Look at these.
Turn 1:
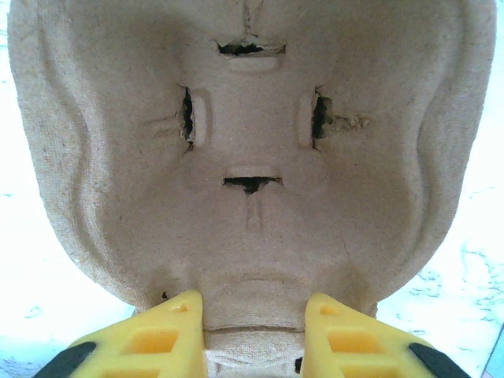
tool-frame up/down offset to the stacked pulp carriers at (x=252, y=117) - 4.9 cm up.
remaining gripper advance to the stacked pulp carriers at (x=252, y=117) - 4.2 cm.
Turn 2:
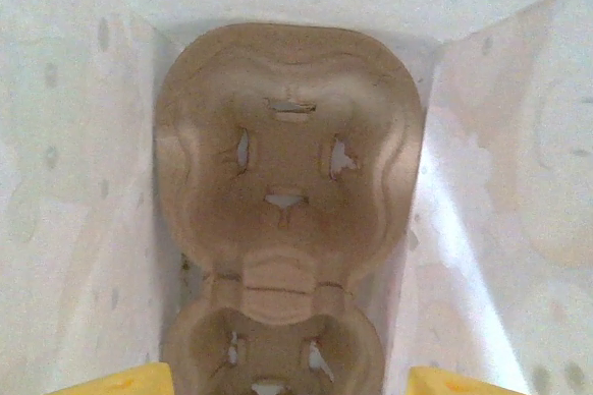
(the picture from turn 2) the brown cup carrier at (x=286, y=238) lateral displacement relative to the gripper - 0.2 cm left.
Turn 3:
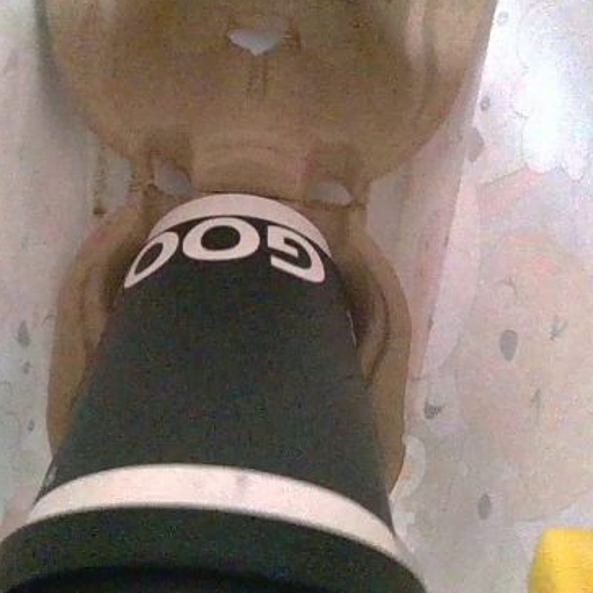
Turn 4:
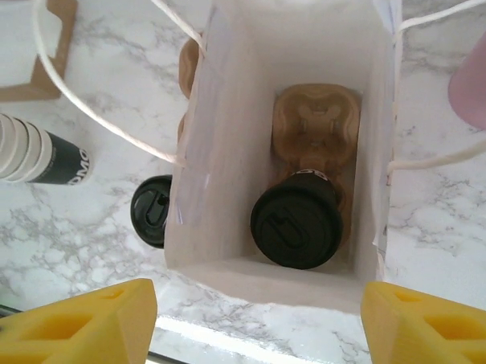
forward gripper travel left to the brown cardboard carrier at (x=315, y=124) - 34.4 cm.
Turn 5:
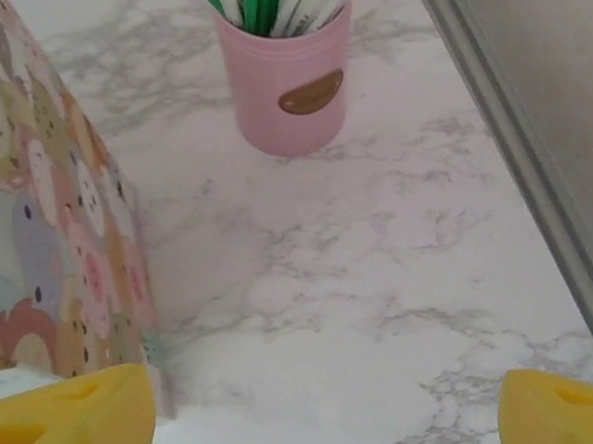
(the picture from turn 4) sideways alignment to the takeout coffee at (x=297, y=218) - 3.5 cm right.
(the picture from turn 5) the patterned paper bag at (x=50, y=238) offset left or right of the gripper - 12.4 cm left.
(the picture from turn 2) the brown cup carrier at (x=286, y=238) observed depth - 18.0 cm.
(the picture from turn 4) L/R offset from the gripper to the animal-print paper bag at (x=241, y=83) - 1.7 cm left.
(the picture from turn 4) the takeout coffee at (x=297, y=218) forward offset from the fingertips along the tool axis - 17.8 cm.
